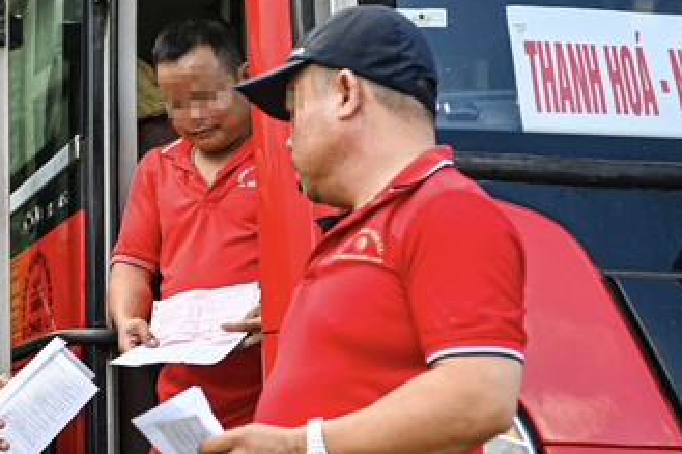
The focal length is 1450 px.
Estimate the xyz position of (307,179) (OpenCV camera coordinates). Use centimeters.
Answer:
(-5, -7, 225)

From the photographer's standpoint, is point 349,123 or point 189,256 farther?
point 189,256

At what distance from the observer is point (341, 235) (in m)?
2.18

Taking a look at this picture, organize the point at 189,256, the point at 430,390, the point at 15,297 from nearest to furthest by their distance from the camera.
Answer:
the point at 430,390 < the point at 189,256 < the point at 15,297

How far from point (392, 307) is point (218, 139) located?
1.49 meters

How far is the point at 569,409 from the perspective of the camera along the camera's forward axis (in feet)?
8.13

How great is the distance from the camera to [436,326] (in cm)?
198

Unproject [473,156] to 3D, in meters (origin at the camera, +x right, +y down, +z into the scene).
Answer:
(0.24, -0.13, 2.68)

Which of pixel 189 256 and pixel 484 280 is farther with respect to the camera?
pixel 189 256

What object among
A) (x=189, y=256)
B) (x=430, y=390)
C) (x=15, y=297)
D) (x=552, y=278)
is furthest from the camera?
(x=15, y=297)

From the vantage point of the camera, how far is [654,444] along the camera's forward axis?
2472 mm

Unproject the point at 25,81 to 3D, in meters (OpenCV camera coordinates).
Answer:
(-0.89, -0.41, 4.08)

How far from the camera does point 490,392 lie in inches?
76.5

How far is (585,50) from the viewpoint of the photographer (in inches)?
111

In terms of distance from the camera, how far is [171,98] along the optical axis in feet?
11.4

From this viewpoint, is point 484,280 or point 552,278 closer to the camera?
point 484,280

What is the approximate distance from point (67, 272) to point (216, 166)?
54 cm

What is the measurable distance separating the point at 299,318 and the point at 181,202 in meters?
1.35

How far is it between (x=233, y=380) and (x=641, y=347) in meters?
1.09

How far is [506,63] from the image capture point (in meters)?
2.79

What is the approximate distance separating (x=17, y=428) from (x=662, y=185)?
138cm

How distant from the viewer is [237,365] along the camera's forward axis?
3309 millimetres

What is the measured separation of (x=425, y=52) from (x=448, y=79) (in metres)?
0.53
